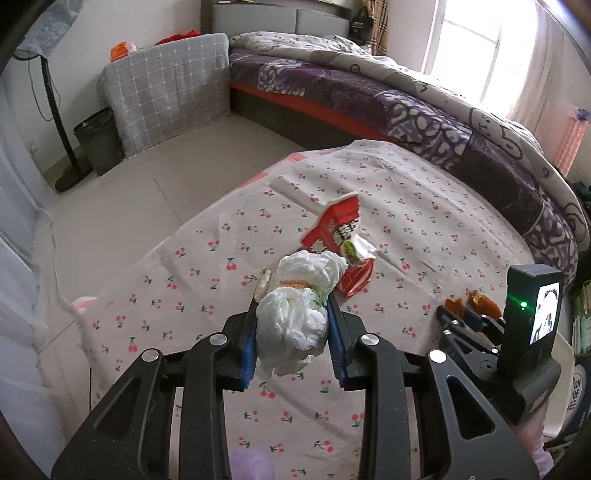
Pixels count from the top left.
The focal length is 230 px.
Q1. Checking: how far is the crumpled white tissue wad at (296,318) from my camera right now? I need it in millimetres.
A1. 91 mm

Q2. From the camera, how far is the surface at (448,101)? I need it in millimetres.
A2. 495 mm

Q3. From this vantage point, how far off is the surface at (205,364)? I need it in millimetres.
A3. 62 mm

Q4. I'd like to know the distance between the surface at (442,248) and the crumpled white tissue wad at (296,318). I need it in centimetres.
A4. 30.2 cm

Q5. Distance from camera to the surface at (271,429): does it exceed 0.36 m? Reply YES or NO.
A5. NO

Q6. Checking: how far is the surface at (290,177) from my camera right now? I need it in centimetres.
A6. 35.4 cm

